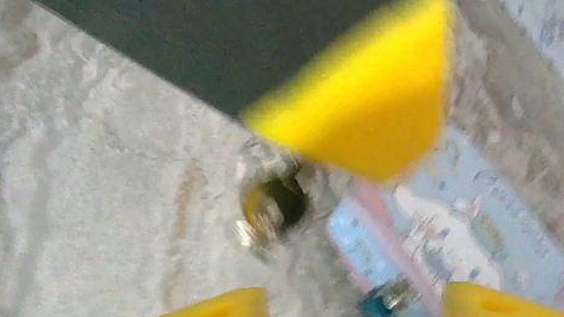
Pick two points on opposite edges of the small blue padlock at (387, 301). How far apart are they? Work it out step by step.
True size ~ 2.5 cm
Edges: (374, 288), (398, 312)
Size in pixels = sqrt((398 - 374)**2 + (312 - 288)**2) = 34 px
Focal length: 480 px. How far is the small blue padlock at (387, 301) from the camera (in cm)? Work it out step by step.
Depth = focal length * true size / size in pixels = 480 * 2.5 / 34 = 35.3 cm
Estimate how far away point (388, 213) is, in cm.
34.6
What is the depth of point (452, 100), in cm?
54.8
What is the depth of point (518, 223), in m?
0.379
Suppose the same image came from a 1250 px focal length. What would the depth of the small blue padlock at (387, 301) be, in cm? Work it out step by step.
Depth = focal length * true size / size in pixels = 1250 * 2.5 / 34 = 91.9 cm
